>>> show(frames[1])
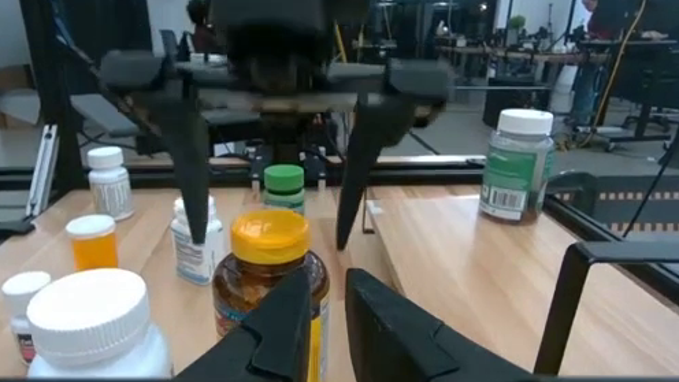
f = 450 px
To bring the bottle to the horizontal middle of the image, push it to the right.
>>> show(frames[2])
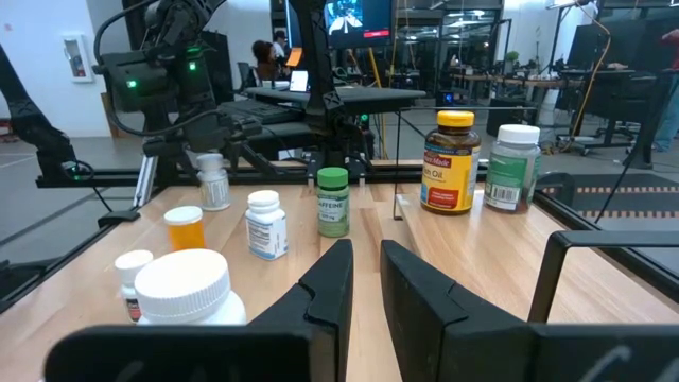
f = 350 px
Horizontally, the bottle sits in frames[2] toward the right.
